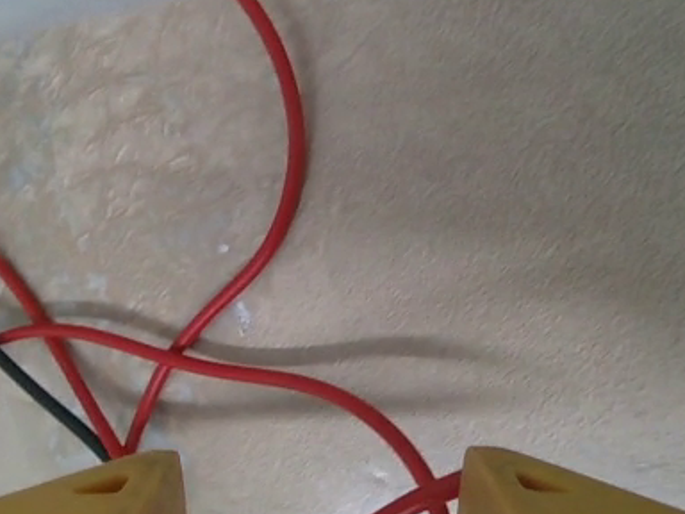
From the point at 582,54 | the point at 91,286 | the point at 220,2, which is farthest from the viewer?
the point at 91,286

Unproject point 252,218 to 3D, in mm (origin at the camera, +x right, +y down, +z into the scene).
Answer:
(-18, -8, 141)

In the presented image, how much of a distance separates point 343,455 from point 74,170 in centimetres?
8.6

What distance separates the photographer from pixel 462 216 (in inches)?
4.92

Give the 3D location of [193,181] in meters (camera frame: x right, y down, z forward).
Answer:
(-0.031, -0.016, 0.145)

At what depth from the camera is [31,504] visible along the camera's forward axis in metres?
0.075

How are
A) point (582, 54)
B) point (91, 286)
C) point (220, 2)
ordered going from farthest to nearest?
point (91, 286) > point (220, 2) > point (582, 54)

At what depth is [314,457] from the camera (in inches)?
5.72

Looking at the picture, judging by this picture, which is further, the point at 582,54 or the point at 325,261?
the point at 325,261

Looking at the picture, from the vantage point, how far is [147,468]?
0.277ft

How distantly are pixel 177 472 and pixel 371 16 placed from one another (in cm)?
8.3

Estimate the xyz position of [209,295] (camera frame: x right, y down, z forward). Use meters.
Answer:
(-0.028, 0.008, 0.149)

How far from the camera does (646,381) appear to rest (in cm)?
11.8

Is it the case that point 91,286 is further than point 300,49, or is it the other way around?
point 91,286

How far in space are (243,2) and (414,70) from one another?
36mm

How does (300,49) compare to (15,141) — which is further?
(15,141)

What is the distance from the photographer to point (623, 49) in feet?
0.361

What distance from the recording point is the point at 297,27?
130mm

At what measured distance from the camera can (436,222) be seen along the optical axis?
12.7cm

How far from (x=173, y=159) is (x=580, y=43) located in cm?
8.2

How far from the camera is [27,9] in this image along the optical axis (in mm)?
154

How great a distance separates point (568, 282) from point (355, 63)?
0.054 metres

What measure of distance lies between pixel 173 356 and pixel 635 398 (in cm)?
9.1
